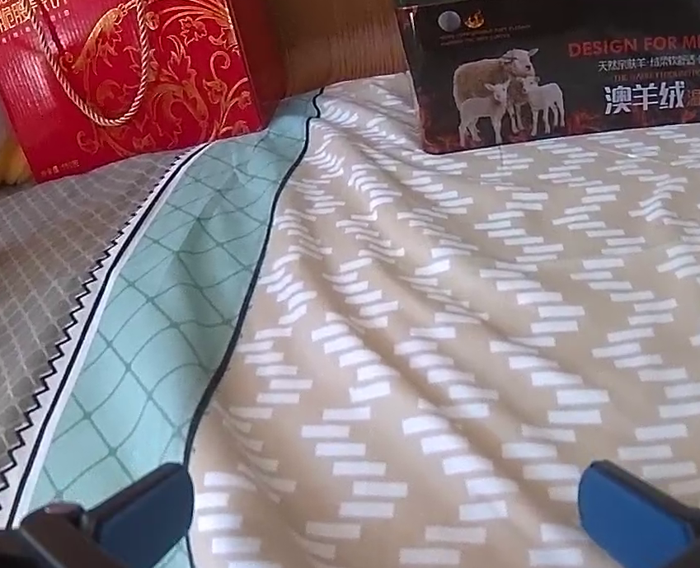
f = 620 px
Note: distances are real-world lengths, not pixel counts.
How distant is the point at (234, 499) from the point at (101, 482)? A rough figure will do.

6 centimeters.

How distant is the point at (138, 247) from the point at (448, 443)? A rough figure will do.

19 centimeters.

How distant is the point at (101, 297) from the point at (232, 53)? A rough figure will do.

20 centimeters.

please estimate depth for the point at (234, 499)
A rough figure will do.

15 centimeters.

